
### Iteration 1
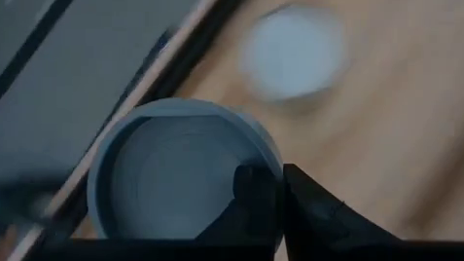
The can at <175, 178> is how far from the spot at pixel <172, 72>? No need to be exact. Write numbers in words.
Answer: nine inches
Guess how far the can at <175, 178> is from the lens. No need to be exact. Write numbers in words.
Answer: five inches
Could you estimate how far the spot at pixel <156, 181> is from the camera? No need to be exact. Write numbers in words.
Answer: five inches

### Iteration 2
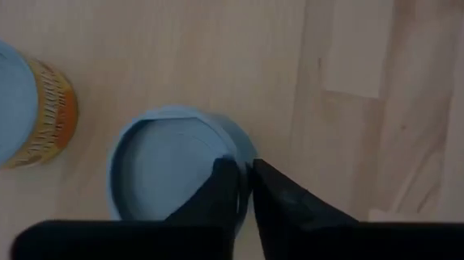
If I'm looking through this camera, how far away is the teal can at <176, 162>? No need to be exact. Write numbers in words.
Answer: four inches
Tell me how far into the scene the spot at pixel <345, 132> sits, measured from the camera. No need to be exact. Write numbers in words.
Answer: eight inches

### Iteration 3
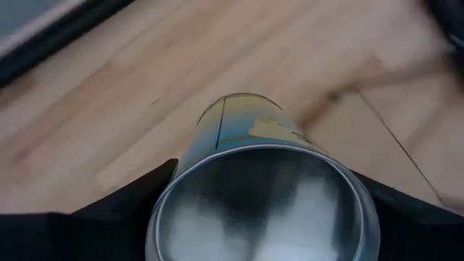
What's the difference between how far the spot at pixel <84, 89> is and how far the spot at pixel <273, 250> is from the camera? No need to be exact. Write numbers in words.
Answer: seven inches
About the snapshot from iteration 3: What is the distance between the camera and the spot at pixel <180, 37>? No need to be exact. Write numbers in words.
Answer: eleven inches
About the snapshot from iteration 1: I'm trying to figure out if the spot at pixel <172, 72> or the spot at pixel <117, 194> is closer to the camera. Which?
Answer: the spot at pixel <117, 194>
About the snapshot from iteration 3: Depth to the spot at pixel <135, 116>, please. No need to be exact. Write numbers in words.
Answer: eleven inches
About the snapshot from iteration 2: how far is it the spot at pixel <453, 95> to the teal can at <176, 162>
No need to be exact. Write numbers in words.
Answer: eight inches
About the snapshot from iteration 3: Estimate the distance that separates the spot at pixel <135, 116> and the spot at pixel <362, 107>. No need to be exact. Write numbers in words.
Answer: eleven inches
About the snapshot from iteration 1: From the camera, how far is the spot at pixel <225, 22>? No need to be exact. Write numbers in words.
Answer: thirteen inches
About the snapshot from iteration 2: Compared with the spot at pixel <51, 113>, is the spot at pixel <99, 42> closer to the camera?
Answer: no
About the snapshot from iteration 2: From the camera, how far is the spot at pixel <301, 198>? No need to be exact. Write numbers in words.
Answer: three inches
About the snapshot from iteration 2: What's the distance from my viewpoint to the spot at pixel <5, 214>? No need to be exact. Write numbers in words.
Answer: six inches
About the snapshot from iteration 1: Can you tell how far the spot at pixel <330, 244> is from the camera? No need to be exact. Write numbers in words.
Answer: two inches
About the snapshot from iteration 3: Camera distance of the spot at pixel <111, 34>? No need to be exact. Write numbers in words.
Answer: eleven inches
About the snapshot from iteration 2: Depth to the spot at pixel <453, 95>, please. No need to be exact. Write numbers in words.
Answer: eight inches
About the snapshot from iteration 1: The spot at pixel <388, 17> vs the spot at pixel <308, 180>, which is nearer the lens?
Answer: the spot at pixel <308, 180>
